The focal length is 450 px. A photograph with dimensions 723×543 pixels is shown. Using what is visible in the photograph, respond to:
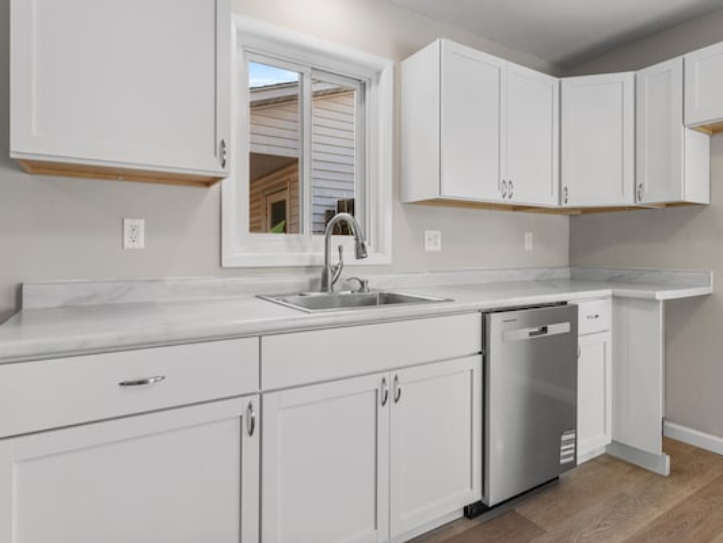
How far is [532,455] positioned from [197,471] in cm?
140

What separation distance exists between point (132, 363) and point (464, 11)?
2.40 metres

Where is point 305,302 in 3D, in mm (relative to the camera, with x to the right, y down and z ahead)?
(-243, 133, 1962)

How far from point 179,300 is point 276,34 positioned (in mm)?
1251

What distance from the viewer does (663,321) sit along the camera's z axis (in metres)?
2.72

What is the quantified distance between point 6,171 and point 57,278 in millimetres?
391

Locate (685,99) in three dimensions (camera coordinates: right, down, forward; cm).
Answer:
(172, -91, 234)

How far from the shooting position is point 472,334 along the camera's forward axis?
179 cm

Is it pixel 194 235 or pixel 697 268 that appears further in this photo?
pixel 697 268

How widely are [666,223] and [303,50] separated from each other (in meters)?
2.34

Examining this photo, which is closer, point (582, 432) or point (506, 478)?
point (506, 478)

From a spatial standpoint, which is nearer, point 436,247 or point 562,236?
point 436,247

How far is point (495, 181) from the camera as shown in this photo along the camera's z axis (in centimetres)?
236

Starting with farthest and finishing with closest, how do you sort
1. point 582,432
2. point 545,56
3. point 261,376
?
1. point 545,56
2. point 582,432
3. point 261,376

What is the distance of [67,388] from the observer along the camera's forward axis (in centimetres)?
108

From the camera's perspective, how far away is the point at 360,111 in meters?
2.42

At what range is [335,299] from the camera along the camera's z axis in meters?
2.02

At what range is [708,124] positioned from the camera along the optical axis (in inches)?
90.0

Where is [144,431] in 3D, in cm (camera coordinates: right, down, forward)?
(-56, 41, 117)

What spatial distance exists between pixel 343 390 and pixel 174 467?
0.54 m

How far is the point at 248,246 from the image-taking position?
2.08 meters

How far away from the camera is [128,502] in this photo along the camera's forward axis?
1.17 meters

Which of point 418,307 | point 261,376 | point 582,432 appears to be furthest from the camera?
point 582,432
